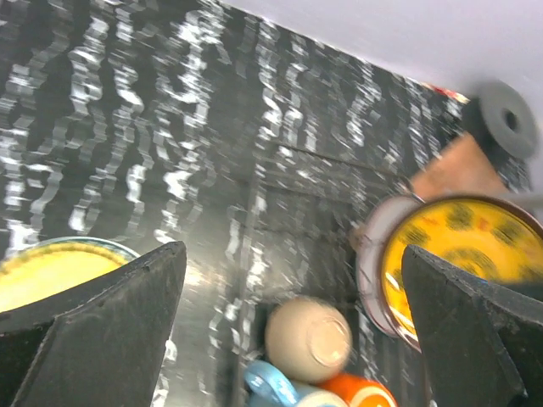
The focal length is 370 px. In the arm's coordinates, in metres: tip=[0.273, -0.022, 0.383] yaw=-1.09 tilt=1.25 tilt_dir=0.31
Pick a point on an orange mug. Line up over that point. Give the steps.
Orange mug: pixel (350, 386)
Spot straight below the gripper: (163, 304)
Gap right in the image: about 0.215 m
Gap up in the image: about -0.096 m
Image right, in the arm's axes = (cos(yaw), sin(yaw)) = (cos(-1.09), sin(-1.09)) = (0.462, -0.887)
Image up, in the arm's axes = (-sin(yaw), cos(yaw)) = (0.887, 0.462)
Move = gap right * image right + gap up * image up = 0.215 * (0.462, -0.887) + (-0.096) * (0.887, 0.462) = (0.014, -0.235) m
Target = tip + move = (0.273, -0.022) + (0.014, -0.235) = (0.287, -0.257) m
Length of the move = sqrt(0.014^2 + (-0.235)^2) = 0.235 m
Lined up before moving (within 0.02 m)? 0.235 >= 0.02, so no
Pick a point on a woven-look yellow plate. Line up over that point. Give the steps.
Woven-look yellow plate: pixel (70, 260)
Spot straight below the gripper: (163, 304)
Gap right in the image: about -0.108 m
Gap up in the image: about 0.043 m
Image right, in the arm's axes = (cos(yaw), sin(yaw)) = (cos(-1.09), sin(-1.09)) = (0.462, -0.887)
Image up, in the arm's axes = (-sin(yaw), cos(yaw)) = (0.887, 0.462)
Move = gap right * image right + gap up * image up = -0.108 * (0.462, -0.887) + 0.043 * (0.887, 0.462) = (-0.012, 0.116) m
Target = tip + move = (0.273, -0.022) + (-0.012, 0.116) = (0.261, 0.094) m
Length of the move = sqrt((-0.012)^2 + 0.116^2) = 0.117 m
Lined up before moving (within 0.02 m)? 0.117 >= 0.02, so no
